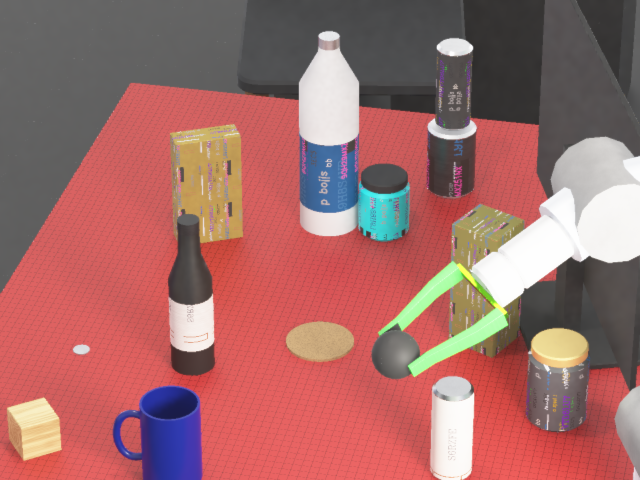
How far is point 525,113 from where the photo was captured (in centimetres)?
542.9

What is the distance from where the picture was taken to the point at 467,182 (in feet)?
12.510

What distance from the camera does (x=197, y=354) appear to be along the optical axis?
3.398 m

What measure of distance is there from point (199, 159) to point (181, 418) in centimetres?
60.7

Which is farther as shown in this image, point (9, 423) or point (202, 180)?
point (202, 180)

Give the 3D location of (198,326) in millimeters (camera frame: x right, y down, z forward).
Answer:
(-164, 117, 3376)

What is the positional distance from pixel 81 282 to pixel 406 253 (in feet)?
1.573

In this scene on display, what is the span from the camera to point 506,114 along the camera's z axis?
5.440 metres

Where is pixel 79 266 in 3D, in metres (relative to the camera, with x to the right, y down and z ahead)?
(-0.352, 0.039, 3.657)

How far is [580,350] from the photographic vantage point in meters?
3.254

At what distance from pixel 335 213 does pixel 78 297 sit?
0.408 metres

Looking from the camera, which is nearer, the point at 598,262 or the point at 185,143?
the point at 598,262

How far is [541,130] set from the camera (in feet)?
11.997

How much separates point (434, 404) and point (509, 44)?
7.533 ft

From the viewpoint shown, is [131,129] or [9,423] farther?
[131,129]

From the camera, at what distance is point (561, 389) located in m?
3.258

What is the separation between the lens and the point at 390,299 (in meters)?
3.579
